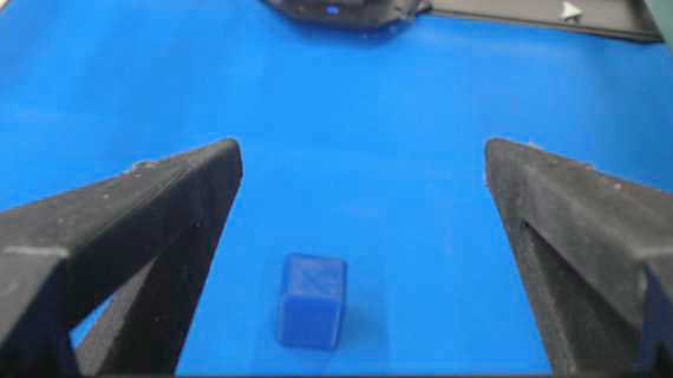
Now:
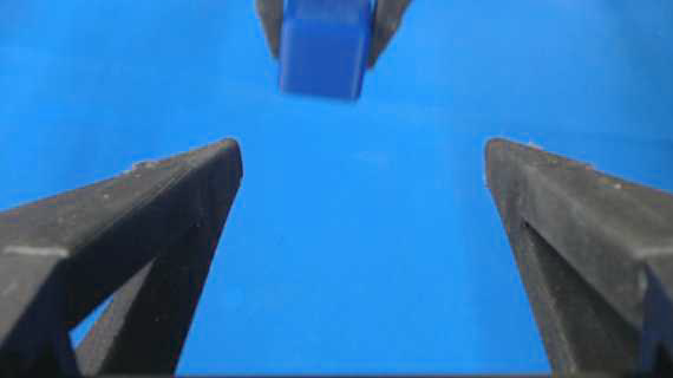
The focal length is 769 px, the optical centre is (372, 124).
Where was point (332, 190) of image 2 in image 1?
[324, 242]
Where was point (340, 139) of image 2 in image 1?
[332, 193]
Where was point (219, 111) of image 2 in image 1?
hidden
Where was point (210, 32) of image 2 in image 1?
[206, 89]
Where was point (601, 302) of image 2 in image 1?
on the gripper
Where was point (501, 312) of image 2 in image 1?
[491, 361]
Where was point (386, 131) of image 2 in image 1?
[377, 184]
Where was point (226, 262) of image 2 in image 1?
[220, 313]
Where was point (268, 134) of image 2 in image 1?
[262, 187]
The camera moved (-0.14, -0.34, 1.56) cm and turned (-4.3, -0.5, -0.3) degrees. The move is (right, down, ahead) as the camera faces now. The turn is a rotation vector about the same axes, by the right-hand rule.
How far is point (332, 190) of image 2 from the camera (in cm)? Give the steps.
Match in image 1: (324, 242)
Lens distortion: small
Without the rotation = (324, 242) rotated by (4.3, 0.5, 0.3) degrees = (331, 183)
Shift in y = 183 - 190 = -7 px, too small to triangulate
Estimated depth ≈ 52.6 cm
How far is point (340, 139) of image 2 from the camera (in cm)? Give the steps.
Match in image 1: (332, 193)
Lens distortion: small
Without the rotation = (332, 193) rotated by (4.3, 0.5, 0.3) degrees = (339, 135)
Shift in y = 135 - 139 = -4 px, too small to triangulate
Estimated depth ≈ 56.6 cm
